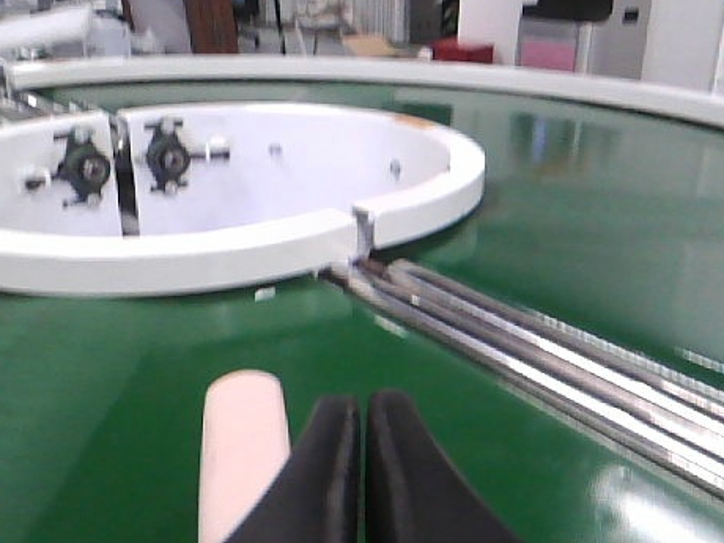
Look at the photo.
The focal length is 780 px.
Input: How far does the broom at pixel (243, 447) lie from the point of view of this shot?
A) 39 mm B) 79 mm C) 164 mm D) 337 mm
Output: D
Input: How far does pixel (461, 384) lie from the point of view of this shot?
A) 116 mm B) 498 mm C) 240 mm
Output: B
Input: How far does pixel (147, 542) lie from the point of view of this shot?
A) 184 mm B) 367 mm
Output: B
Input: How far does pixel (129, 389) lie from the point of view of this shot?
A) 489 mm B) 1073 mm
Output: A
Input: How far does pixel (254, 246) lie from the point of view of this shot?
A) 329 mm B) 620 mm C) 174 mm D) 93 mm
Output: B
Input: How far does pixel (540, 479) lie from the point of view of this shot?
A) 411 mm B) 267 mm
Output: A
